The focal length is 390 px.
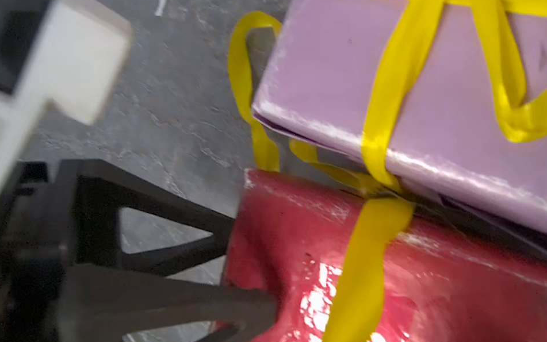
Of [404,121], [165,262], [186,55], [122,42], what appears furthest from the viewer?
[186,55]

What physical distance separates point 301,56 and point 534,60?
0.09 meters

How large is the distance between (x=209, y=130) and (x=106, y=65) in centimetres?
18.8

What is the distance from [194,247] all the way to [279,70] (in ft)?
0.30

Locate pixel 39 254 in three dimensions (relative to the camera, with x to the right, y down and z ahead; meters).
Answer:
(-0.073, 0.025, 0.126)

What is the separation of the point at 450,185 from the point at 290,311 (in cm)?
7.9

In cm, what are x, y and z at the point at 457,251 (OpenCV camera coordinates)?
(6.4, 2.6, 12.8)

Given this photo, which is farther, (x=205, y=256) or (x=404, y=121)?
(x=205, y=256)

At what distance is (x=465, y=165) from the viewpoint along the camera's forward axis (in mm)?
127

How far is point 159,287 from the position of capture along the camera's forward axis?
131 millimetres

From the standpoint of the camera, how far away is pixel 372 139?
0.15m

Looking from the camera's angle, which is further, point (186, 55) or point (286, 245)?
point (186, 55)

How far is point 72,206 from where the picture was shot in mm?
147

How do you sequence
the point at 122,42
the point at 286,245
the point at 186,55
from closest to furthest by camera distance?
the point at 122,42, the point at 286,245, the point at 186,55

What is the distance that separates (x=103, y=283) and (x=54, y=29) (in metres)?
0.07

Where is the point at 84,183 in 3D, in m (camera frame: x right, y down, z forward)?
(-0.079, 0.005, 0.169)

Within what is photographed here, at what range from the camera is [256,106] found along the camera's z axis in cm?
18.0

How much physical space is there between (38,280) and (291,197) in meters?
0.09

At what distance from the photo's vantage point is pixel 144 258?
183 millimetres

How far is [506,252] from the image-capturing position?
0.408 ft

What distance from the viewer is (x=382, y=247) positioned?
0.455 ft

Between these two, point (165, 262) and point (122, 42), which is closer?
point (122, 42)

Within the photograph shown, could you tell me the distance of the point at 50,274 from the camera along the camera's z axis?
12.8 cm
